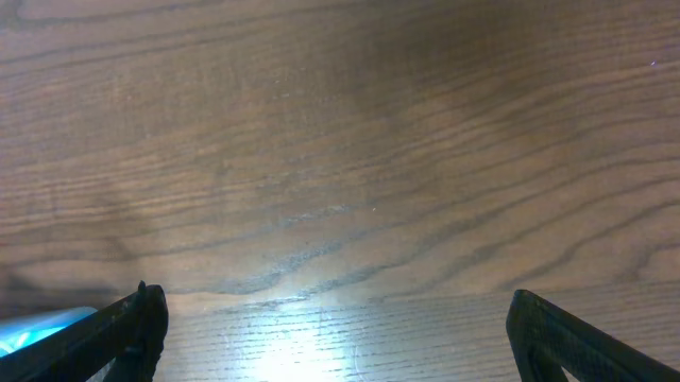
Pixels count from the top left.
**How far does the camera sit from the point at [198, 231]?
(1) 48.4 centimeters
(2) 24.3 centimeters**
(2) 24.3 centimeters

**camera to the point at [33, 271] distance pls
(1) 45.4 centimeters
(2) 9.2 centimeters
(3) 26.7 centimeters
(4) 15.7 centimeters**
(3) 26.7 centimeters

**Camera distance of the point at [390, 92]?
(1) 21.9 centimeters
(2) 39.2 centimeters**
(1) 21.9 centimeters

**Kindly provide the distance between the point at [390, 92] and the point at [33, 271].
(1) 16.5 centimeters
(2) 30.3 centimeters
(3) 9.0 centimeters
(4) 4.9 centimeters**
(2) 30.3 centimeters

